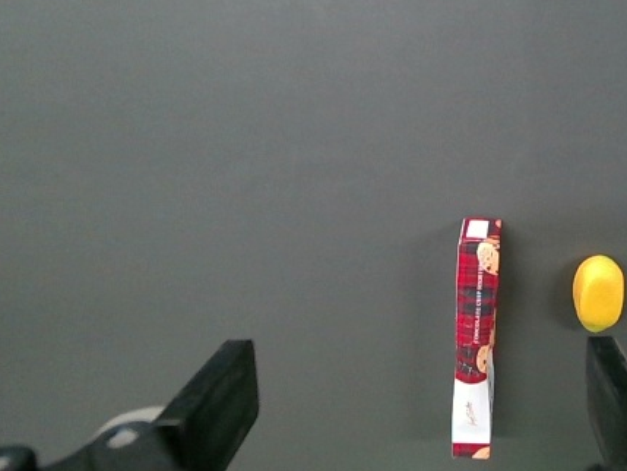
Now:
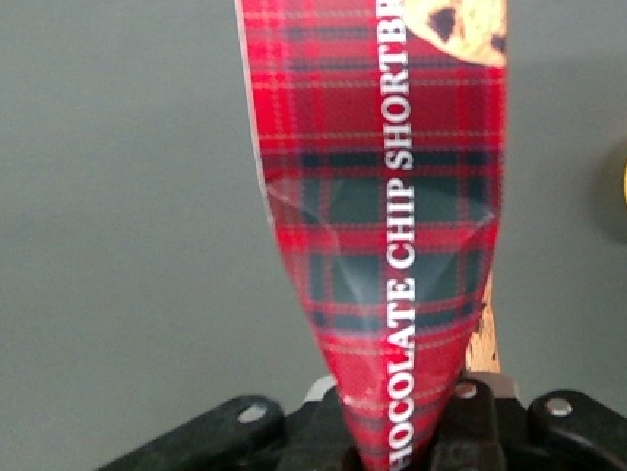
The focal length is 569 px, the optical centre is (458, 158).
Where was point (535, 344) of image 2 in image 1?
[515, 398]
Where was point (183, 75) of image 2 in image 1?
[291, 213]
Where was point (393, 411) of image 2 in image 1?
moved
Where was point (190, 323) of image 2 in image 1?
[277, 380]
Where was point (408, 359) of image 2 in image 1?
moved
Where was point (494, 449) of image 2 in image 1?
on the gripper
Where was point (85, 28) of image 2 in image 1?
[231, 182]
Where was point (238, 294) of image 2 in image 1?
[313, 359]
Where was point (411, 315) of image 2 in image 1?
moved
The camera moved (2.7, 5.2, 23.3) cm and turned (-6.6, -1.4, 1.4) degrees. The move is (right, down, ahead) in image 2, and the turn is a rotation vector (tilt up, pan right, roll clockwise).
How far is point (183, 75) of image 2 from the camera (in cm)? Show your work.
Same point in image 1: (291, 213)
Lens distortion: small
Corrected for the turn = (291, 213) rotated by (6.6, 1.4, -1.4) degrees = (307, 151)
Shift in x = 307 − 183 = 124 px
Pixels from centre = 307 − 458 = -151 px
Depth = (focal length × move right − pixels from centre × move ahead) / shift = (569 × 2.7 − (-151) × 23.3) / 124 = (1536.3 − (-3518.3)) / 124 = 5054.6 / 124 = 40.8 cm
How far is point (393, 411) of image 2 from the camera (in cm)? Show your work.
Same point in image 1: it moved, so can't triangulate
Depth by eye ≈ 9.7 cm
